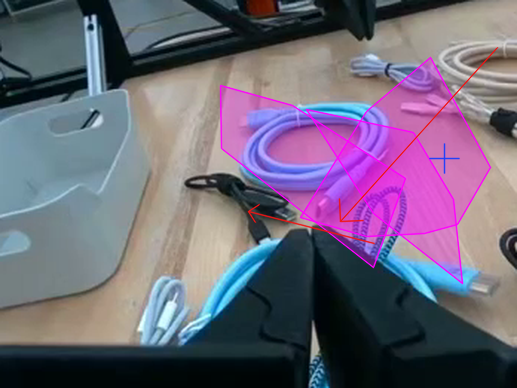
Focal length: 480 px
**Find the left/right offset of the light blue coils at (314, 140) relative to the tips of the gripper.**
Roughly 4.0 centimeters right for the light blue coils at (314, 140).

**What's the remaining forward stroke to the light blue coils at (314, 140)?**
I'd say 33.8 centimeters.

